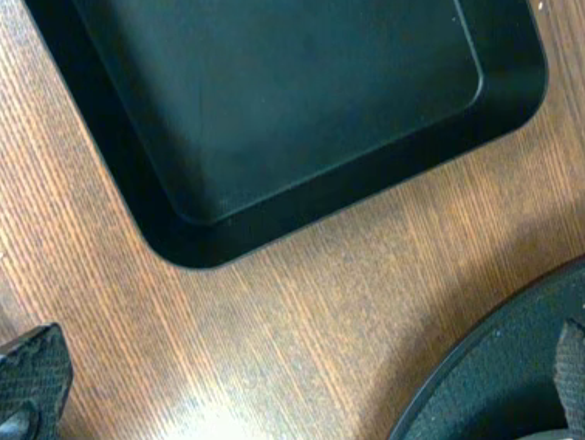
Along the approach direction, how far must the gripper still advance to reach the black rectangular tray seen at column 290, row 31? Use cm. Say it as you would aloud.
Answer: Seventeen centimetres.
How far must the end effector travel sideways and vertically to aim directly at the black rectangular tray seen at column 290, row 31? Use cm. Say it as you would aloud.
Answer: One centimetre to the left, then three centimetres up.
